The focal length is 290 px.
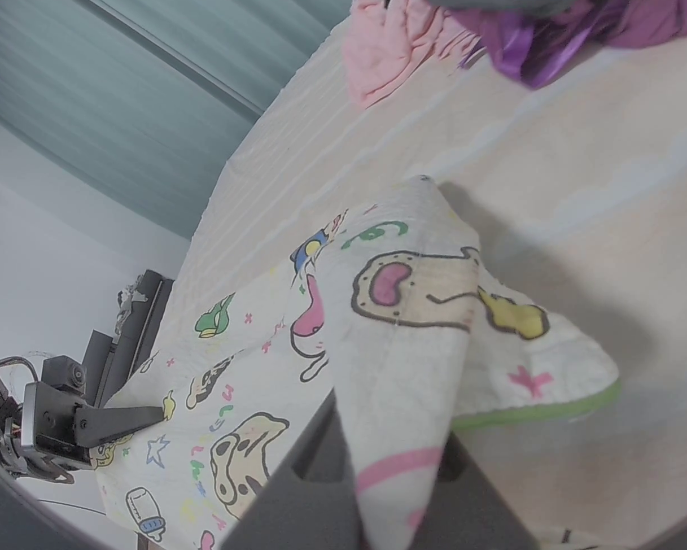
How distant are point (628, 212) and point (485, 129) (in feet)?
0.332

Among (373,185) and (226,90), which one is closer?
(373,185)

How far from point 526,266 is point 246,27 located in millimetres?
1595

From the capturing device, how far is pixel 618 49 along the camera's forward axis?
0.085m

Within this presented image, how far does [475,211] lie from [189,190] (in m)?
2.285

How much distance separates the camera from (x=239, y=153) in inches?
47.02

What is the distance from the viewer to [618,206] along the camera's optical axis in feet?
0.271

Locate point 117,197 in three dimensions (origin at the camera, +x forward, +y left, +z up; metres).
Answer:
(2.097, 1.937, 0.571)

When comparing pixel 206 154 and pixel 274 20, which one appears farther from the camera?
pixel 206 154

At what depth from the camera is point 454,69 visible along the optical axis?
0.196 m

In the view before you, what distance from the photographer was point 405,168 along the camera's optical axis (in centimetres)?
20.3

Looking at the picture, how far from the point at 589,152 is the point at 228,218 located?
2.339 ft

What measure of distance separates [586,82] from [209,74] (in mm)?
1741

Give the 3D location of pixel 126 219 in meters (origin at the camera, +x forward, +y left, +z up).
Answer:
(2.177, 1.875, 0.394)

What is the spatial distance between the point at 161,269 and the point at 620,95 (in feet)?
9.184

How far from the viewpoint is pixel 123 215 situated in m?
2.170

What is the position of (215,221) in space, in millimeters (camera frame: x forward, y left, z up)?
(841, 387, 150)

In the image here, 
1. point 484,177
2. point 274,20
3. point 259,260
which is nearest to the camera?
point 484,177

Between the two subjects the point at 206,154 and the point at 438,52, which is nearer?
the point at 438,52

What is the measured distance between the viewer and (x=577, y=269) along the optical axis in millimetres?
93

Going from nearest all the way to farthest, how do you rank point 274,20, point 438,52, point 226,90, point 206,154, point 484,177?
point 484,177 < point 438,52 < point 274,20 < point 226,90 < point 206,154

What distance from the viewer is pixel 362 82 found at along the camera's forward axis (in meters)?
0.293

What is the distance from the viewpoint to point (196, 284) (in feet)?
2.225
